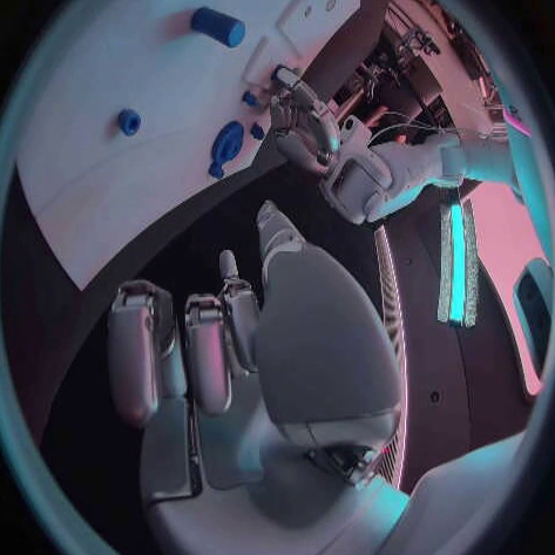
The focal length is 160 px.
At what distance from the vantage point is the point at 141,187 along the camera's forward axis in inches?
4.63

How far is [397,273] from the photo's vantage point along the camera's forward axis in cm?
152.2

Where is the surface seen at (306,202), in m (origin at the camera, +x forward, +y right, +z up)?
(1.356, 0.266, 0.542)

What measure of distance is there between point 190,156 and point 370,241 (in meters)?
2.321

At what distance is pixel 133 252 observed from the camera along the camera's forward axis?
0.577 feet

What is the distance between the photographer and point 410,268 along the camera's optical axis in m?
1.400

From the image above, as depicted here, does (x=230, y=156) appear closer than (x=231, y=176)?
Yes

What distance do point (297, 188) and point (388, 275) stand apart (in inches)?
52.21

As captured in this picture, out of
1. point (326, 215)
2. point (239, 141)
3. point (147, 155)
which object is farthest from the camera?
point (326, 215)

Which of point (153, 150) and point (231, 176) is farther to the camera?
point (231, 176)

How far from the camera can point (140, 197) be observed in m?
0.125

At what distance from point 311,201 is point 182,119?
1.448 meters

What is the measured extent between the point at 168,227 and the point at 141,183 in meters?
0.134

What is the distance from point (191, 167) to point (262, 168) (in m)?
0.370

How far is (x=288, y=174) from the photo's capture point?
1348 mm

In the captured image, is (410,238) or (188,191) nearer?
(188,191)

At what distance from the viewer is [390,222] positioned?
2.008 meters

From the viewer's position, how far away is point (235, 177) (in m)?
0.365

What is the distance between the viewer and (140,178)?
11.0 centimetres

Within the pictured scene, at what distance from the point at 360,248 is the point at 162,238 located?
6.225 ft

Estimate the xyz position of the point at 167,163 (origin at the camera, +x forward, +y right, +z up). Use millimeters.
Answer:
(133, -122, 102)

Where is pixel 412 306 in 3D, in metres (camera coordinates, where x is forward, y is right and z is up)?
(1.193, 1.297, -0.222)

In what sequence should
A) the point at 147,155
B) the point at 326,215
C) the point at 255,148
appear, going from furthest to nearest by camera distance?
the point at 326,215
the point at 255,148
the point at 147,155
